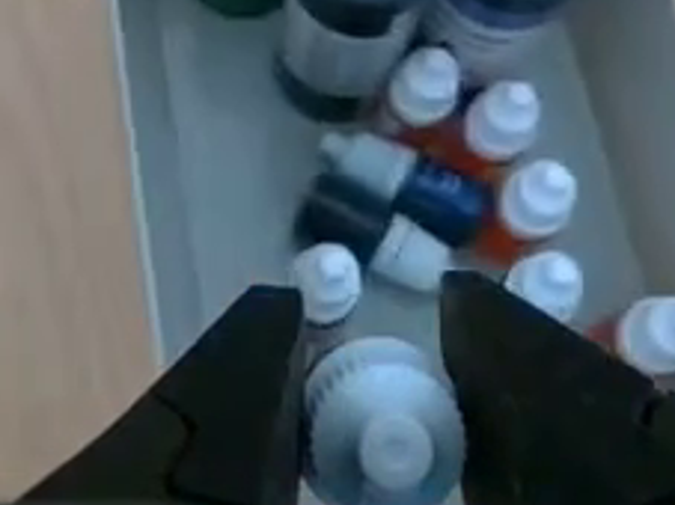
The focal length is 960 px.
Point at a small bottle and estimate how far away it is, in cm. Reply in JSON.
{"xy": [441, 200], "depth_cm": 25.3}
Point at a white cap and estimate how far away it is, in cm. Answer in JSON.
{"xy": [667, 322], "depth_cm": 22.1}
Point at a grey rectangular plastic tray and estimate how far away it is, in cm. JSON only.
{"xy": [661, 239], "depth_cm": 25.5}
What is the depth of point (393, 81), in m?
0.249
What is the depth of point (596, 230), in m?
0.272
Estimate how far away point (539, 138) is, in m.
0.281
